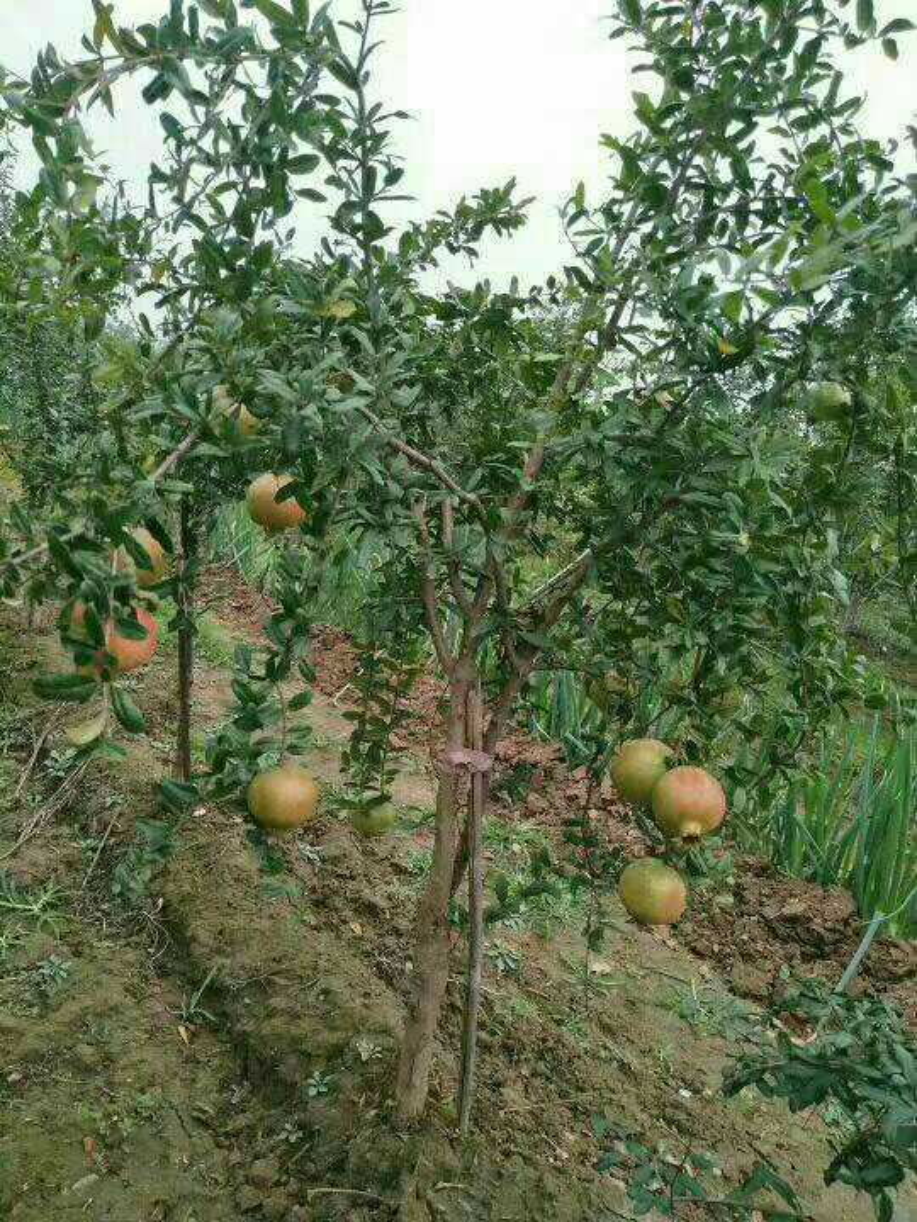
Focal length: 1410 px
Order the green pomegranate @ [688, 803] and the fruit on branch @ [119, 644] by distance to the camera: which is closest?
the fruit on branch
Tell me by how much the point at [506, 1041] is farther from the camera than the tree branch @ [432, 594].
0.40 m
Of the two, the point at [61, 896] and the point at [702, 41], which is closest to the camera?
the point at [702, 41]
Distance from the point at [61, 896] to the green pomegranate @ [688, 803]?
1.45 m
Say the depth of the point at [671, 528].
1.70 m
How far is the tree branch @ [432, 594] from the fruit on branch @ [119, 644]?
0.58 m
